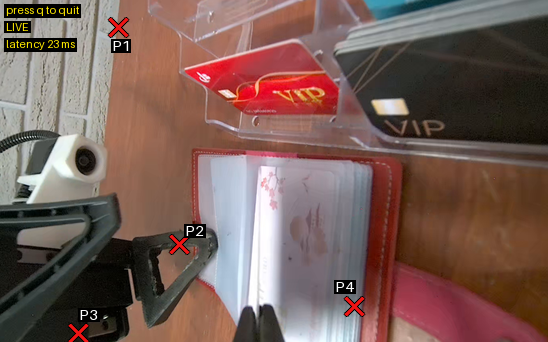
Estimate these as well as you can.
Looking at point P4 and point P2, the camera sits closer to point P4.
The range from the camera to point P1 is 439 mm.
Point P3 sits 153 mm from the camera.
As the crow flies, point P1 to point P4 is 521 mm.
